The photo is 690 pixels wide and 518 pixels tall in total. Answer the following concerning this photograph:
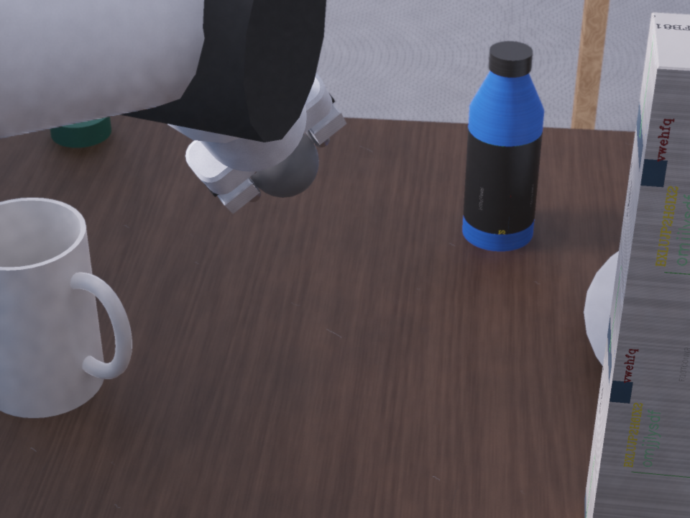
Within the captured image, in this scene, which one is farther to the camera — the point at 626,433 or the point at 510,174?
the point at 510,174

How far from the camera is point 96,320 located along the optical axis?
866mm

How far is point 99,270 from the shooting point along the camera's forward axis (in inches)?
39.05

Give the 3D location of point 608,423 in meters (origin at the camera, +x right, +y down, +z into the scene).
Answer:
(0.133, 0.083, 0.695)

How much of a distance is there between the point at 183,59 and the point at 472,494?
36.6 centimetres

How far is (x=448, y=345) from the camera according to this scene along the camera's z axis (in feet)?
3.020

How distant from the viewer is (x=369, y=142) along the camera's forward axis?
114.0cm

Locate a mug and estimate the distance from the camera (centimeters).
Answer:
(52, 311), 82.1 centimeters

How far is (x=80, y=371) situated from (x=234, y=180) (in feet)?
0.604

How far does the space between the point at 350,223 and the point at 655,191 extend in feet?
1.469

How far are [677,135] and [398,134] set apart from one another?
1.852ft

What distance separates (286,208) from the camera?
105.8cm

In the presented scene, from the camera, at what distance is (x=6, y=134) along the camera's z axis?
1.577ft

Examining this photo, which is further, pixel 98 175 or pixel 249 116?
pixel 98 175

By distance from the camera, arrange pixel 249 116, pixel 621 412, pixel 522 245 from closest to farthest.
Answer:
pixel 249 116, pixel 621 412, pixel 522 245

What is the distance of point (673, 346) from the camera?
66.2 cm

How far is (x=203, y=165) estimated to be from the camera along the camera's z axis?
745 millimetres

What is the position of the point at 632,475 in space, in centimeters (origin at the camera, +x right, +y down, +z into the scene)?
(14.9, 11.2, 71.3)
